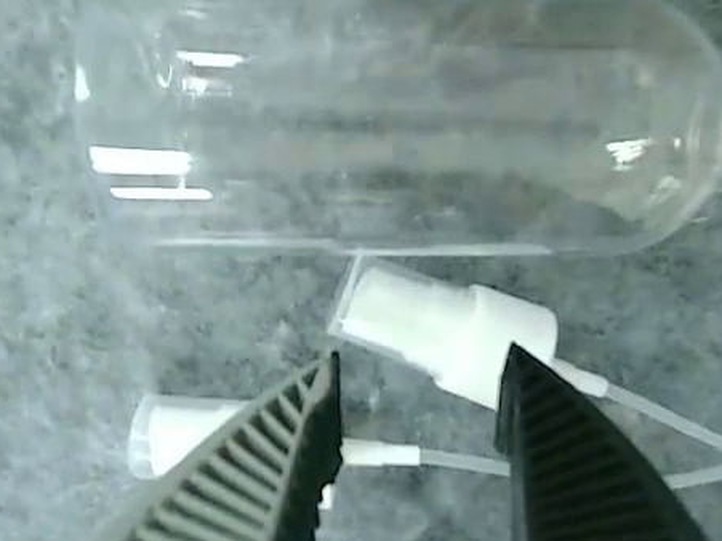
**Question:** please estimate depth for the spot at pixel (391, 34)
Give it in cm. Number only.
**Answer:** 12.9

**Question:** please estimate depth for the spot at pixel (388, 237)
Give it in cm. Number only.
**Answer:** 14.2

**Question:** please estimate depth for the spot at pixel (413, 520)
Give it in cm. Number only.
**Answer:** 16.6

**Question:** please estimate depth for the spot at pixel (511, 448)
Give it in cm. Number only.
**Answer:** 10.7

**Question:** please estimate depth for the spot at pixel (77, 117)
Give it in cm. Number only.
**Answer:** 14.0

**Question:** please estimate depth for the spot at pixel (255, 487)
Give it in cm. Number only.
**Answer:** 9.8

